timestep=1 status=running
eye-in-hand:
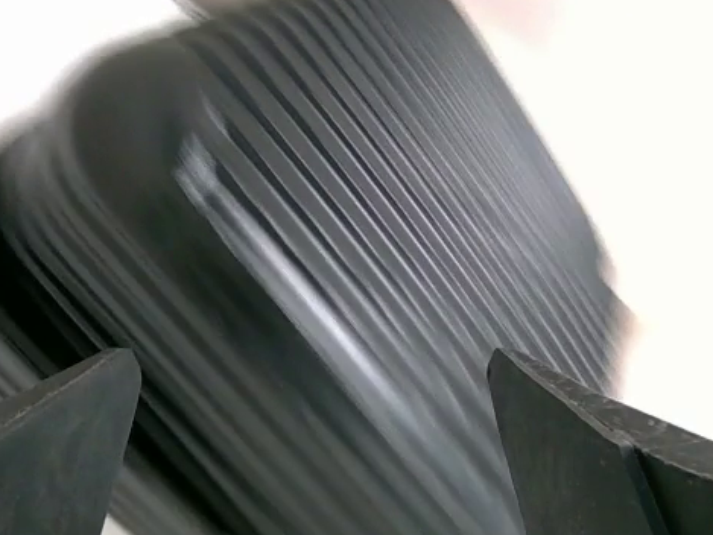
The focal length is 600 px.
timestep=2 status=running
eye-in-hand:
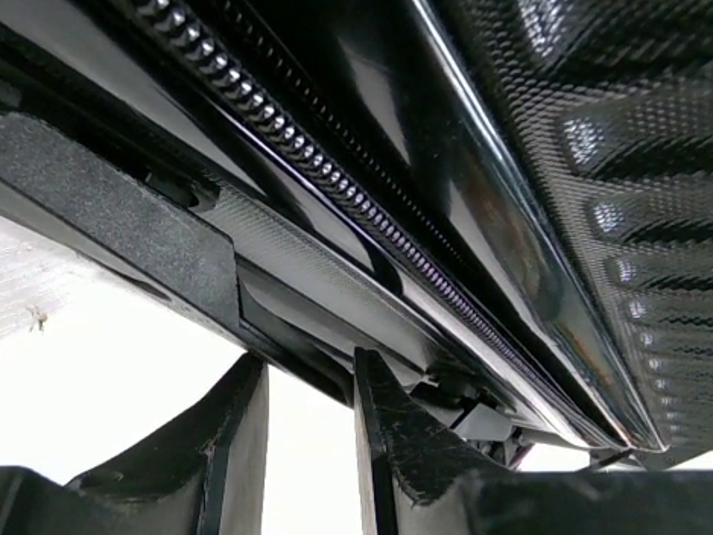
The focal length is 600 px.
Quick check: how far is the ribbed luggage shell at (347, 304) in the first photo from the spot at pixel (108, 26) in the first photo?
Roughly 37.3 cm in a straight line.

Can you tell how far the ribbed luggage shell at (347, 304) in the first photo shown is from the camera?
Approximately 24.3 cm.

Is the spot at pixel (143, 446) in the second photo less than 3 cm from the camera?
No

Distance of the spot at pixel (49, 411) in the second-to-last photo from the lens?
It's 10.2 cm away.

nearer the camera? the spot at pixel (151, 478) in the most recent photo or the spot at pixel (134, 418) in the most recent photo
Looks like the spot at pixel (151, 478) in the most recent photo.

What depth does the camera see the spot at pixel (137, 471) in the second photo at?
Approximately 7.2 cm.

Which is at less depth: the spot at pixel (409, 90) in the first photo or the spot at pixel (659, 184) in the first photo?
The spot at pixel (409, 90) in the first photo, I think.

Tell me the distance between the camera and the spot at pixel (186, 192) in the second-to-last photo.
I'd estimate 21.0 cm.

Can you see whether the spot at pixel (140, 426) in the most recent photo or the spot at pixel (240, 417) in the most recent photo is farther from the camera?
The spot at pixel (140, 426) in the most recent photo is farther.

